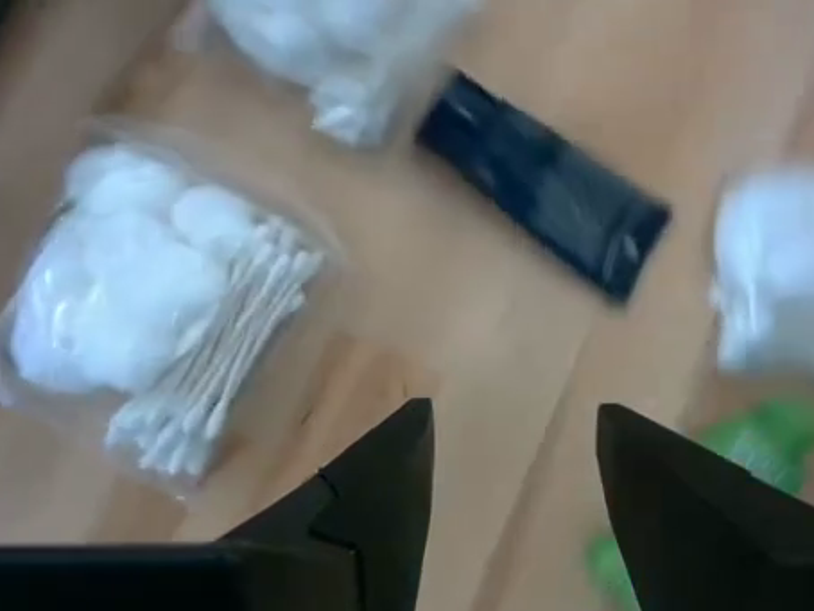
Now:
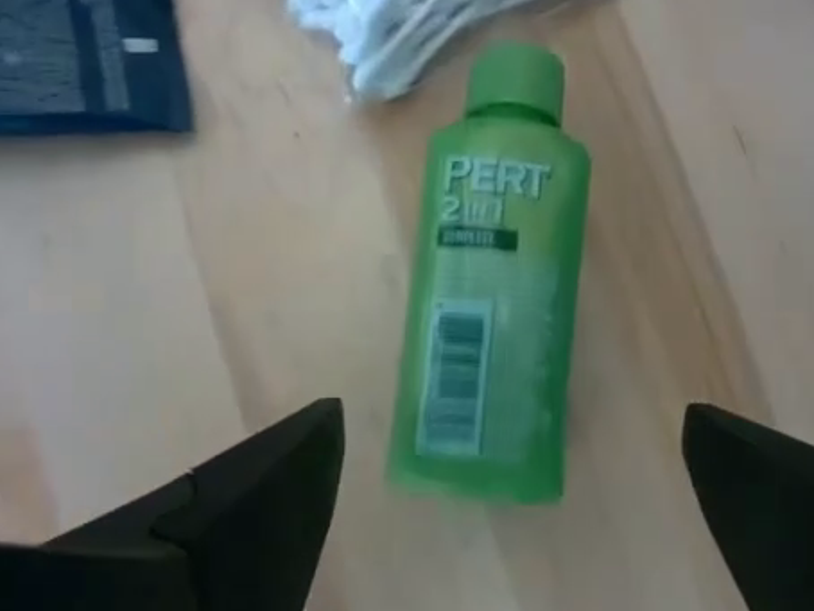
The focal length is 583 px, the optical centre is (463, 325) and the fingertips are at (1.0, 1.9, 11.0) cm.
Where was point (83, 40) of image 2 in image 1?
[610, 229]
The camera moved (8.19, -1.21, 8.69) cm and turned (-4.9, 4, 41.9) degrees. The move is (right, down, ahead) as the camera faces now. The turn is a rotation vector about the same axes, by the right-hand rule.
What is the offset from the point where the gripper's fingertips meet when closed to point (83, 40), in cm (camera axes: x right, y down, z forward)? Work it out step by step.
In image 1: (610, 229)
Lens distortion: small
Without the rotation = (610, 229) rotated by (4.9, -4, -41.9) degrees = (454, 121)
Shift in x = 454 - 83 = 371 px
Pixels from centre = 454 - 463 = -9 px
Depth = (focal length * move right - pixels from centre * move ahead) / shift = (583 * 8.19 - (-9) * 8.69) / 371 = (4774.77 - (-78.21)) / 371 = 4852.98 / 371 = 13.1 cm
Right of the camera: about -8.7 cm
Down from the camera: about -6.5 cm
Offset = (right, down, depth) - fingertips = (-8.7, -6.5, 13.1) - (1.0, 1.9, 11.0) = (-9.7, -8.4, 2.1) cm
If I closed now, would that point be between the fingertips? no
